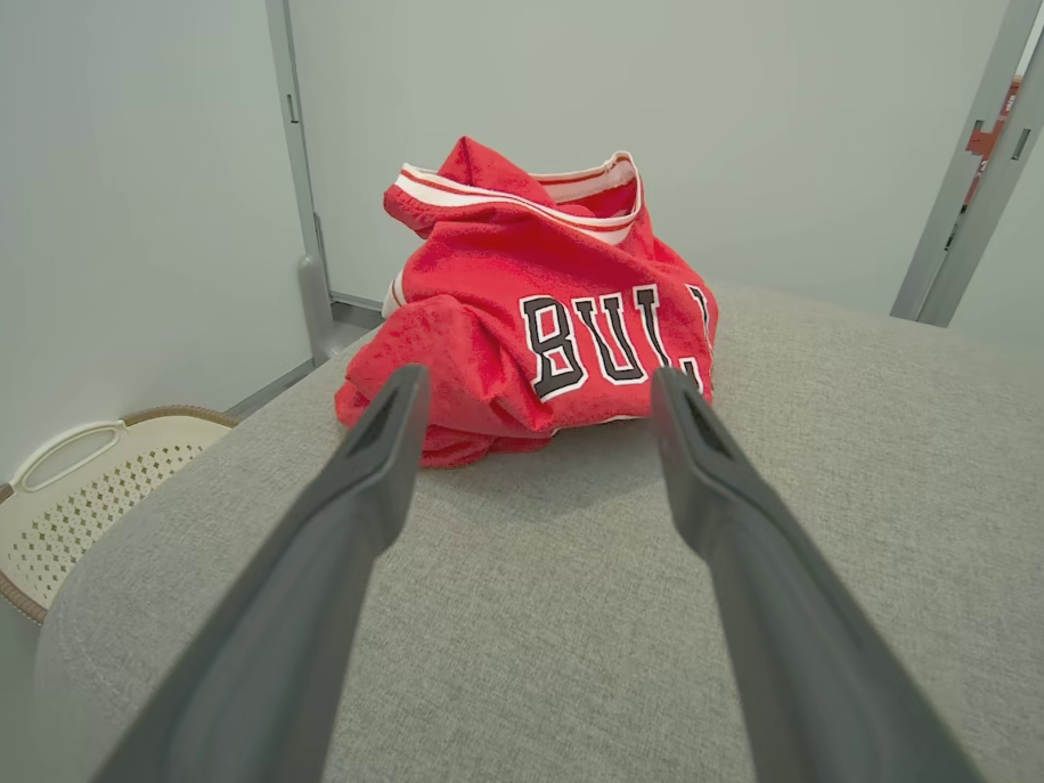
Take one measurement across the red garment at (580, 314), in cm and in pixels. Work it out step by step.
Physical size ~ 17.1 cm
Edge pixels: (387, 296), (715, 327)
Size in the image = sqrt((715 - 387)**2 + (327 - 296)**2) = 329 px
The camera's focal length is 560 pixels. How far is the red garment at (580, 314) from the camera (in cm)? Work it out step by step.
Depth = focal length * physical size / size in the image = 560 * 17.1 / 329 = 29.1 cm
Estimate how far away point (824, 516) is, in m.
0.254
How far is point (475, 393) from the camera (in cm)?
22.3
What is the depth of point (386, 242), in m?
1.008
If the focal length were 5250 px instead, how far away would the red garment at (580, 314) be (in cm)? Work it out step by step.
Depth = focal length * physical size / size in the image = 5250 * 17.1 / 329 = 272.9 cm
